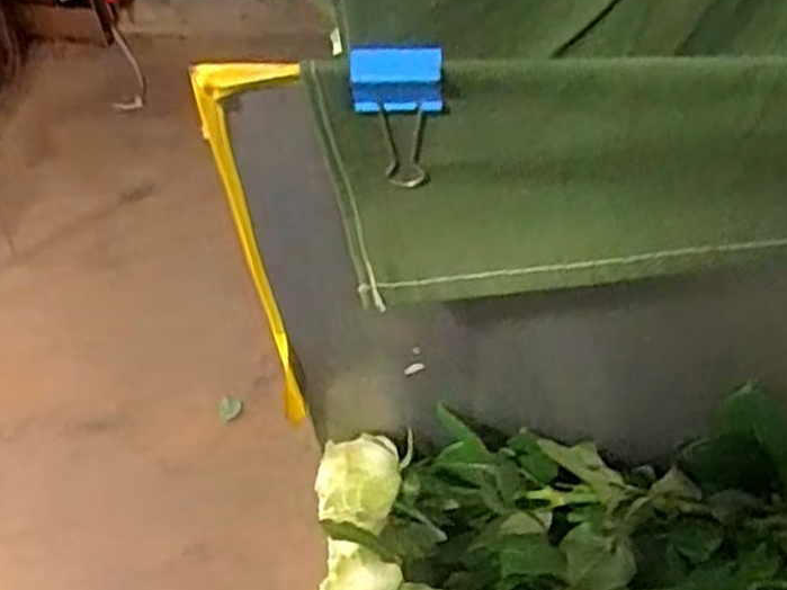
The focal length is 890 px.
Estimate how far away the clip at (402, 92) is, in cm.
32.5
